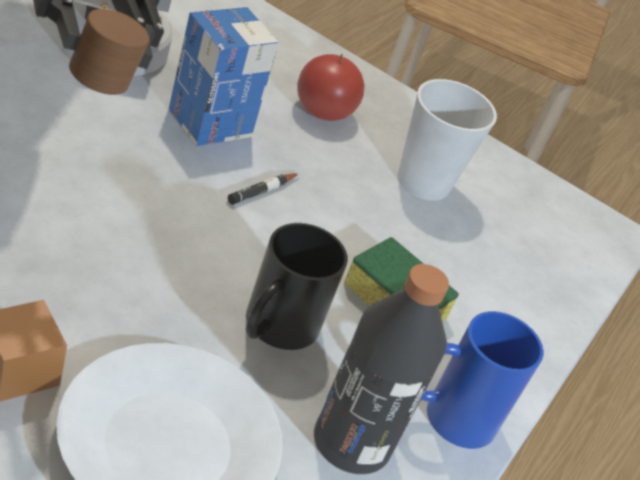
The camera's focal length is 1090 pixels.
the box at column 222, row 75 depth (from camera) (cm) = 110.2
the bottle at column 384, row 375 distance to camera (cm) = 82.0
3D dist point column 256, row 87 to the box at column 222, row 75 (cm) = 5.2
depth at the mug at column 292, row 292 (cm) = 93.2
the bottle at column 384, row 375 → the marker at column 260, row 188 length (cm) = 35.4
